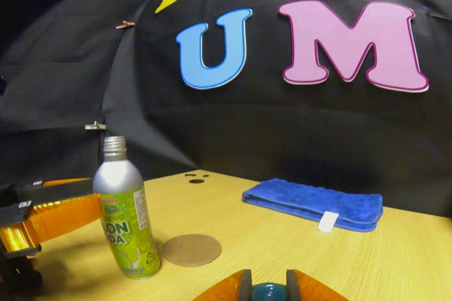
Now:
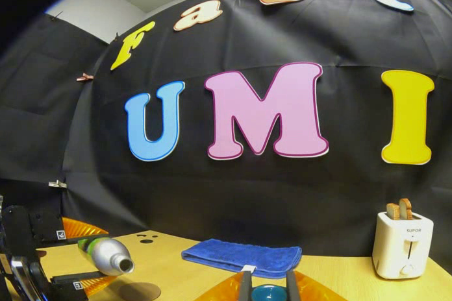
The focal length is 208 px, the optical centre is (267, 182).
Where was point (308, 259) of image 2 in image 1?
[389, 212]
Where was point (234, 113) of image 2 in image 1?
[317, 37]
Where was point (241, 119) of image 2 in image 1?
[327, 44]
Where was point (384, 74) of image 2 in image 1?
out of view
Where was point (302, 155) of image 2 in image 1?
[399, 88]
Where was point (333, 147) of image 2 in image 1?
[432, 86]
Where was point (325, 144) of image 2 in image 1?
[424, 81]
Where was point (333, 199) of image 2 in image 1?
[427, 145]
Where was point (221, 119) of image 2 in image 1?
[301, 42]
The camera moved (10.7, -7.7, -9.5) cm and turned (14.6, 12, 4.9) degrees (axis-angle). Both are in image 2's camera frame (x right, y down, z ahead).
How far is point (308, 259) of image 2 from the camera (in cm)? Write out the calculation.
Match in image 1: (389, 212)
Lens distortion: too large to triangulate
Depth ≈ 61.4 cm
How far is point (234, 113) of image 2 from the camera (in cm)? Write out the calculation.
Match in image 1: (317, 37)
Lens distortion: too large to triangulate
Depth ≈ 63.1 cm
